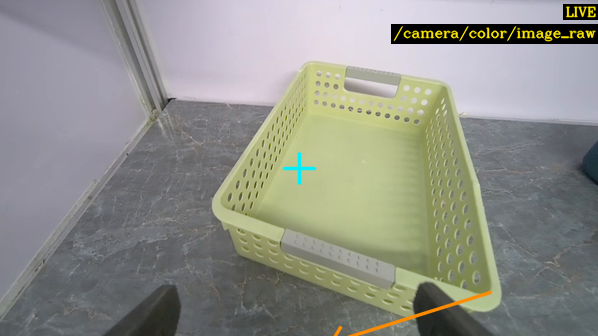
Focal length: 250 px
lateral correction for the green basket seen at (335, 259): Right
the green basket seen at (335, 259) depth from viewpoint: 172 millimeters
